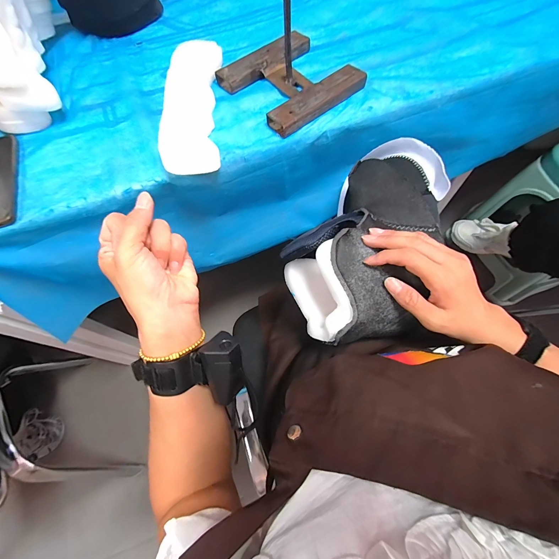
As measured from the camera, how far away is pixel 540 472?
171mm

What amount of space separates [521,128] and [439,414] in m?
0.626

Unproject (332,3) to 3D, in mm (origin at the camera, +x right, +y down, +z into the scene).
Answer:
(100, -518, 529)

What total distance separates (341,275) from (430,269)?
0.085 m

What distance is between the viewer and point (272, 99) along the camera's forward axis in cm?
43.0

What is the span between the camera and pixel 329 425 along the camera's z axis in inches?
8.75

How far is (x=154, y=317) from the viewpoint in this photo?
24.8cm

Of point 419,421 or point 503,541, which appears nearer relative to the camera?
point 503,541

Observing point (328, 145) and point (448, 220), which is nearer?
point (328, 145)

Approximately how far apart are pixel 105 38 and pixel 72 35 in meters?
0.055

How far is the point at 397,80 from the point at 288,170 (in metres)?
0.222

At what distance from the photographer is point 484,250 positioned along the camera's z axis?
93.5cm

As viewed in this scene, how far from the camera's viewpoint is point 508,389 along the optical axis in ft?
0.702

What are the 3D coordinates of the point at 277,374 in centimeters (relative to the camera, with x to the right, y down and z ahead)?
(-0.3, 14.7, 43.6)

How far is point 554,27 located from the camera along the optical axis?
18.22 inches

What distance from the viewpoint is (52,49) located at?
0.505 metres

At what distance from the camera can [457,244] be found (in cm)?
100.7

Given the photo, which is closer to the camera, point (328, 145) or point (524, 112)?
point (328, 145)

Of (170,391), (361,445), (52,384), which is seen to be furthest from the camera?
(52,384)

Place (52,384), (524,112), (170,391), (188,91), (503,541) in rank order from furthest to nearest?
(52,384) → (524,112) → (188,91) → (170,391) → (503,541)

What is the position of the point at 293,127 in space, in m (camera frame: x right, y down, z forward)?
(0.019, -0.210, 0.389)

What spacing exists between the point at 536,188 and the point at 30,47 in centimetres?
117.0

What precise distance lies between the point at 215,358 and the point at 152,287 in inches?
3.31
